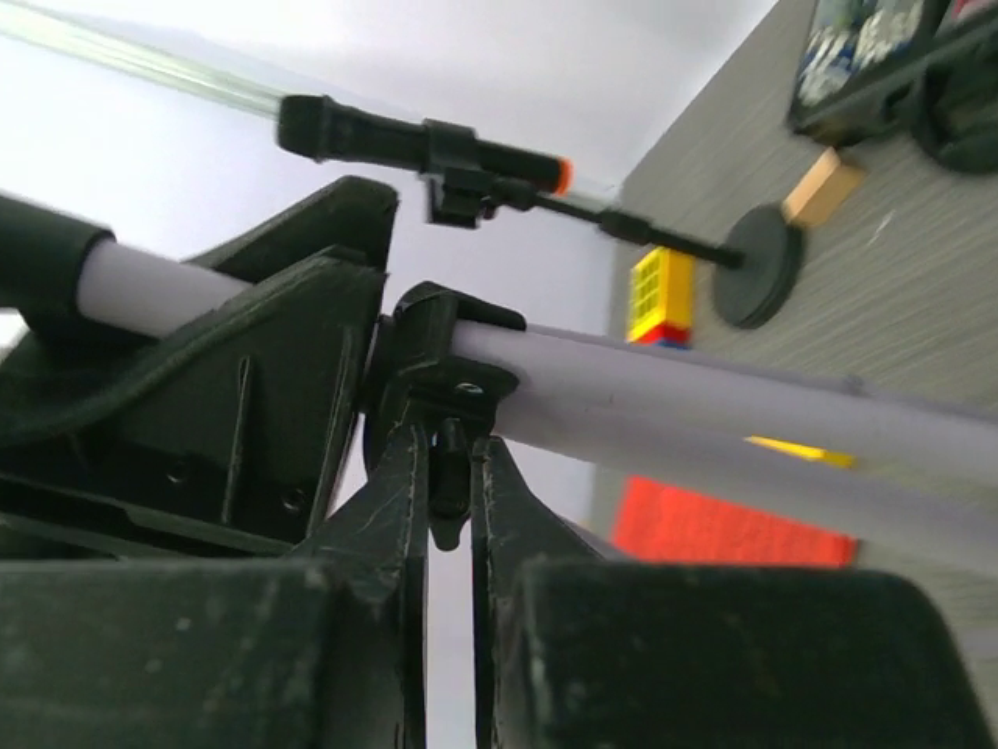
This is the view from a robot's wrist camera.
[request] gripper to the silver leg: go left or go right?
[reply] right
